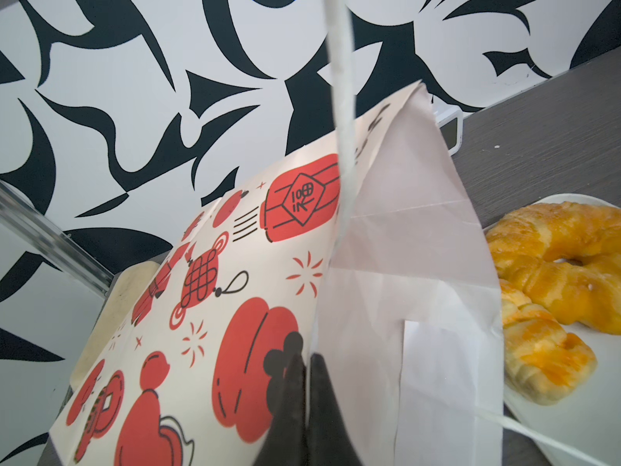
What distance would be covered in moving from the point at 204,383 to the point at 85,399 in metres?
0.152

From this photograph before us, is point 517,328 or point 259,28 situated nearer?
point 517,328

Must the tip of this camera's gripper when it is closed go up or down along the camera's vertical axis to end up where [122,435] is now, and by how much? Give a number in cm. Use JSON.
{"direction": "down", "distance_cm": 5.5}

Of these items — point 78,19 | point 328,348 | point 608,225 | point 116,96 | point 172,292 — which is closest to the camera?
point 328,348

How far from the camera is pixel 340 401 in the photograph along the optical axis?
9.7cm

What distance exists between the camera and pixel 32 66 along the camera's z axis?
1.078 ft

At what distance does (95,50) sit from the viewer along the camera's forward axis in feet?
1.106

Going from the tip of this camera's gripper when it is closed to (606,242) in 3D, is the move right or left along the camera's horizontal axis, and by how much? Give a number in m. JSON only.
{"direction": "right", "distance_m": 0.269}

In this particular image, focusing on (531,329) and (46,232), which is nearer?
(531,329)

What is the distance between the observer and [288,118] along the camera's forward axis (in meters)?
0.456

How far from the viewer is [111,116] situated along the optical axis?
0.385 m

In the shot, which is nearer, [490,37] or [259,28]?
[259,28]

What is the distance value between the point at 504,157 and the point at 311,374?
1.502 feet

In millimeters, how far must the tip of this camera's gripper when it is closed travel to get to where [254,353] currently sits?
29

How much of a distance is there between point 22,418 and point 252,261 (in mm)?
473

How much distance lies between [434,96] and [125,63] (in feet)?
1.713

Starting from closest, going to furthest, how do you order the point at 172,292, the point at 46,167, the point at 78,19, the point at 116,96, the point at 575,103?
1. the point at 172,292
2. the point at 78,19
3. the point at 116,96
4. the point at 46,167
5. the point at 575,103

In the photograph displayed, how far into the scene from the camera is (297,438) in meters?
0.064

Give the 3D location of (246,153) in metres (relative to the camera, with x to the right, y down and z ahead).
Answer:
(-0.117, -0.138, 0.472)

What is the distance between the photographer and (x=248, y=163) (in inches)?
19.06

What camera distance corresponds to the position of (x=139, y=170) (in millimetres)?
441

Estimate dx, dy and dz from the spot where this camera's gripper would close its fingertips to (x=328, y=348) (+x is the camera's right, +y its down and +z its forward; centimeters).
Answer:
(1.0, -0.5, 0.7)

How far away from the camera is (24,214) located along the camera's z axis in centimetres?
41.8

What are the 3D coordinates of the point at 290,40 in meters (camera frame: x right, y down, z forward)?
(-0.031, -0.278, 0.392)

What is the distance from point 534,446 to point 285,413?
23.5cm

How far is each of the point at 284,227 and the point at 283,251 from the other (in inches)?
0.61

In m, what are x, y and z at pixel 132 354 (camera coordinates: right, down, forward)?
(-0.124, 0.079, 0.181)
